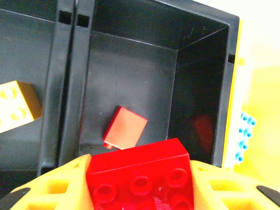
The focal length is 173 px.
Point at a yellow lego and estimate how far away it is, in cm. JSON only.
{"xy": [15, 107], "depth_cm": 12.4}
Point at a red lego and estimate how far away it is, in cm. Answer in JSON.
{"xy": [140, 177], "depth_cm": 7.1}
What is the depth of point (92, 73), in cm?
17.4
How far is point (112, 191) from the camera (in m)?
0.072
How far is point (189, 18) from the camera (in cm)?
13.2
